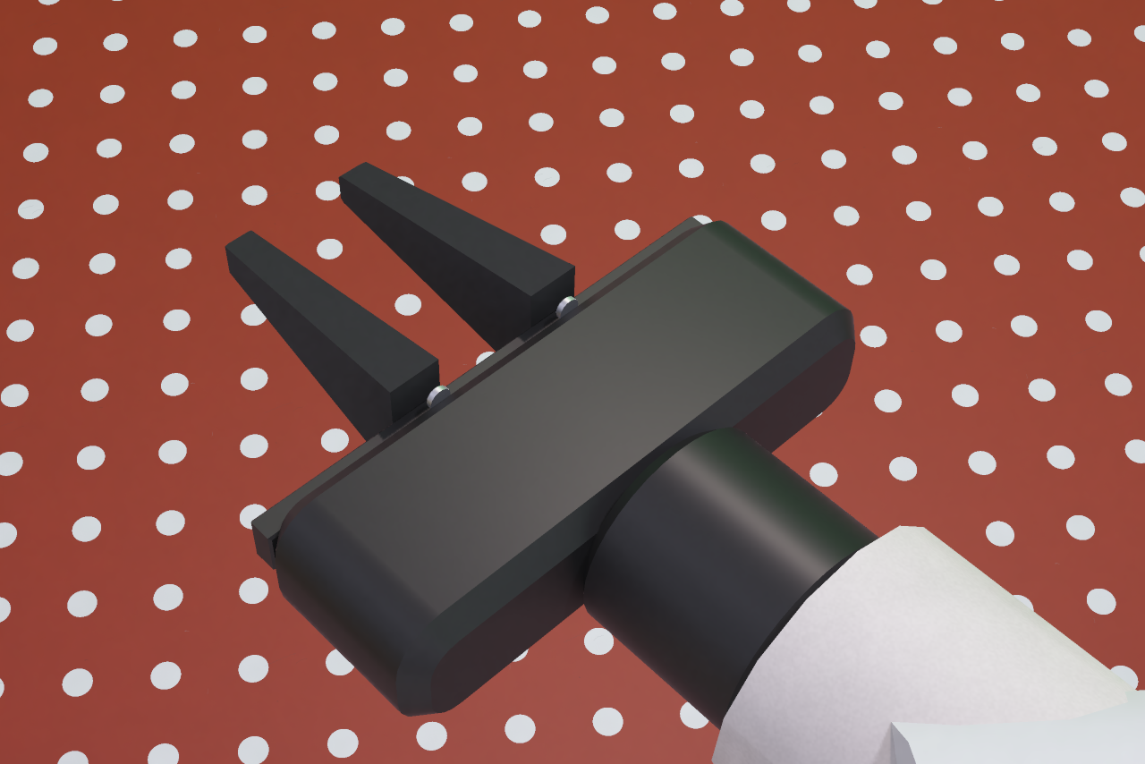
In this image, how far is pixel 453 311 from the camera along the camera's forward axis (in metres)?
1.325

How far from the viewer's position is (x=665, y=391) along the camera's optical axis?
0.343 m

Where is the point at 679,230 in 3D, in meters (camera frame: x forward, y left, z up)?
(0.384, -0.023, 0.032)

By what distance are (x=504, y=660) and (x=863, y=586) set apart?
0.070 meters

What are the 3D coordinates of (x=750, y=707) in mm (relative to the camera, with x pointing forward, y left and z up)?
(300, -29, -54)

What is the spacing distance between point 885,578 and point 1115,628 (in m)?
0.954

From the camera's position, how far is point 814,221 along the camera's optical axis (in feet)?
4.515

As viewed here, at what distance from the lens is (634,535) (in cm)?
31.9

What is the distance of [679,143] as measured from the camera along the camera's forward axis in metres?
1.416

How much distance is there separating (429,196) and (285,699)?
2.699 ft

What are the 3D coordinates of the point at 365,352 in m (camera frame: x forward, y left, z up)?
(0.351, 0.040, 0.006)

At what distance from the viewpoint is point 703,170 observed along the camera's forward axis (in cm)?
140.2

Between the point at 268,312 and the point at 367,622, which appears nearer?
the point at 367,622

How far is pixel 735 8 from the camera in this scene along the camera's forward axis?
1497 millimetres

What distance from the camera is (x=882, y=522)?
123.4 centimetres

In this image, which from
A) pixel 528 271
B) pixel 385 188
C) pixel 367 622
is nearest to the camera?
pixel 367 622

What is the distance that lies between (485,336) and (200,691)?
32.76 inches

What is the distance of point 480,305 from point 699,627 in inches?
3.81

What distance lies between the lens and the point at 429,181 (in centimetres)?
139.1

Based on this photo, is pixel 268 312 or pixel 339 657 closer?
pixel 268 312

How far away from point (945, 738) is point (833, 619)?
0.028 metres

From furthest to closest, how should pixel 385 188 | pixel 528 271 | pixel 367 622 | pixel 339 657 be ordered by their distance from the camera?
1. pixel 339 657
2. pixel 385 188
3. pixel 528 271
4. pixel 367 622

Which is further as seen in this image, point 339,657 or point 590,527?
point 339,657
